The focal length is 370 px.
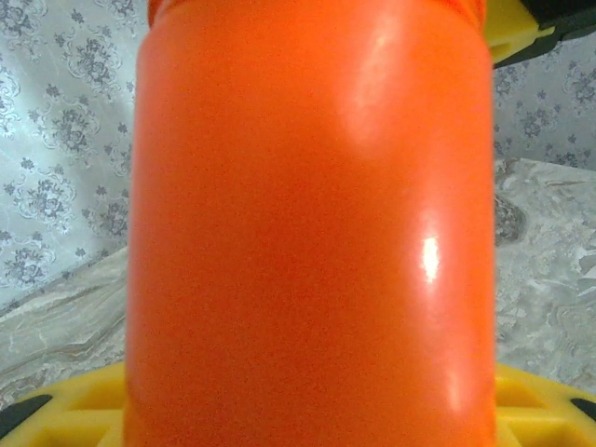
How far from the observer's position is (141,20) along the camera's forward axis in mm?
458

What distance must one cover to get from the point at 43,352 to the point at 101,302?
0.073 meters

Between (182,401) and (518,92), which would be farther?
(518,92)

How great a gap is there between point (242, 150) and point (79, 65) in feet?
1.601

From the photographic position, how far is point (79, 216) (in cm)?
47.0

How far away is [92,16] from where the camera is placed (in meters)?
0.420

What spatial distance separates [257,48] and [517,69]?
67.1 cm

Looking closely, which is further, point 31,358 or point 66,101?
point 66,101

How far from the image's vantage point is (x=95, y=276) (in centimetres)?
46.1

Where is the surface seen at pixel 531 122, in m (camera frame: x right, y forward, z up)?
(0.380, 0.600, 0.169)

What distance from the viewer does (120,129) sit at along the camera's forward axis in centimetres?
47.8

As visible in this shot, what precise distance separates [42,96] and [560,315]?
57.9 cm

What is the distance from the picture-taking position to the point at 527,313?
339mm

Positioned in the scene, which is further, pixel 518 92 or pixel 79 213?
pixel 518 92

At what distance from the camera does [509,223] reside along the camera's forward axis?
44.9 centimetres

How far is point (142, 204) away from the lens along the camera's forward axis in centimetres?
5.2

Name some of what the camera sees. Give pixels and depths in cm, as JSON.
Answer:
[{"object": "orange cylindrical plastic bottle", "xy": [307, 233], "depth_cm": 4.5}]

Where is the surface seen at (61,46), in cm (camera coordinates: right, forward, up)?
(-27.1, 40.6, 20.0)
